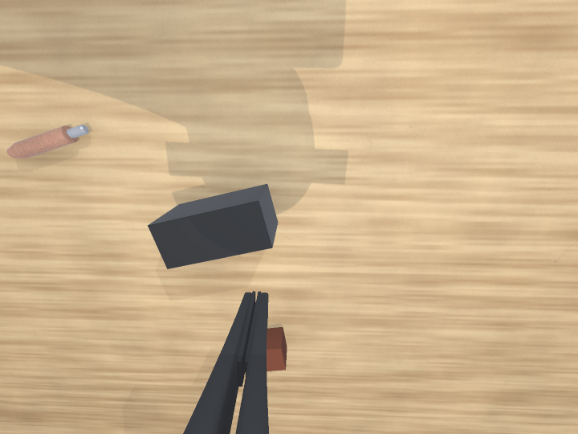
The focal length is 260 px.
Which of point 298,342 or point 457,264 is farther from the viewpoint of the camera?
point 298,342

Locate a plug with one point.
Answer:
(46, 141)

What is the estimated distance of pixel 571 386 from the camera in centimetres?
21.7

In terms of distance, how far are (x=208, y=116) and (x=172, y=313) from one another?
6.07 inches

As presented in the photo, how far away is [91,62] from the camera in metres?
0.15

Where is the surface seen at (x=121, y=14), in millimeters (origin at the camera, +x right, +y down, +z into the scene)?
(-90, -109, 139)

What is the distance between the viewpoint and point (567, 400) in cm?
22.2

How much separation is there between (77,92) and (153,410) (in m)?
0.28

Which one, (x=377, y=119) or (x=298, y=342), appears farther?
(x=298, y=342)

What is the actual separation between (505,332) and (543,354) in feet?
0.13

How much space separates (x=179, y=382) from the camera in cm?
23.3

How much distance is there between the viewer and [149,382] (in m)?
0.23

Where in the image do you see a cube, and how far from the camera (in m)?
(276, 350), 0.188 m

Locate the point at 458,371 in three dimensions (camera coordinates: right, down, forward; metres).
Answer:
(0.142, 0.129, 0.216)

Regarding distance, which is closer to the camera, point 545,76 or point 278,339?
point 545,76

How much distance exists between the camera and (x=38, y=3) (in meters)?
0.14

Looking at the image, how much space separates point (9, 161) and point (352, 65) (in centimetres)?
22.5

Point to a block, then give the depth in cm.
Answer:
(216, 227), 13.6 cm

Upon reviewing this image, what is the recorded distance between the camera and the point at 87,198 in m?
0.18

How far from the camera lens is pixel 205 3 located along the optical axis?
13.6 centimetres
